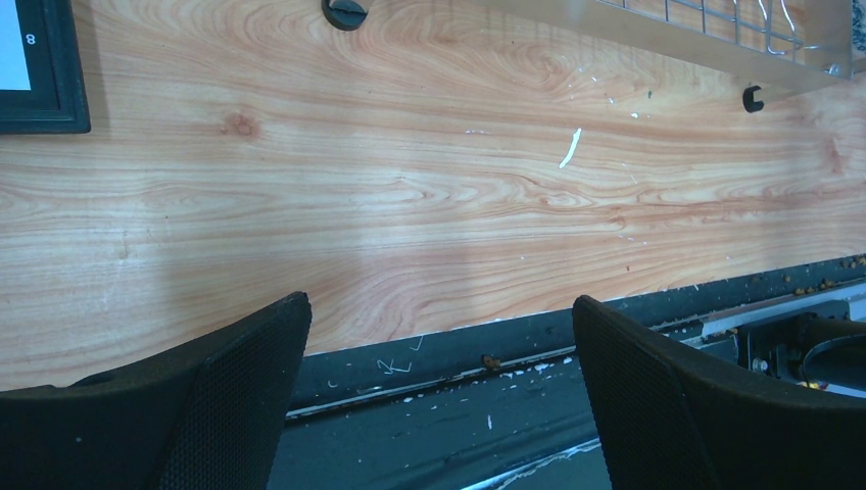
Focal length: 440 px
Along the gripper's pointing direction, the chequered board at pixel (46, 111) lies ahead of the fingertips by 5.6 centimeters.
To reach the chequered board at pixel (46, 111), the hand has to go left.
